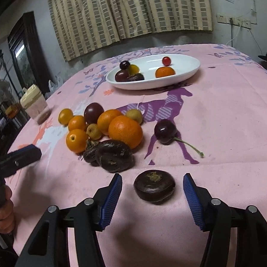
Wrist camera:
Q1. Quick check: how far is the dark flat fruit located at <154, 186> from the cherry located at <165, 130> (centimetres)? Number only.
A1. 7

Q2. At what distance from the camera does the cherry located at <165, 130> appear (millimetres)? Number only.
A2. 159

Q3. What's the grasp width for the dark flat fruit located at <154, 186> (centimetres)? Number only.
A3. 4

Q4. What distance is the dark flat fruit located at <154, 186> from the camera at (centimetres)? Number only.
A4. 11

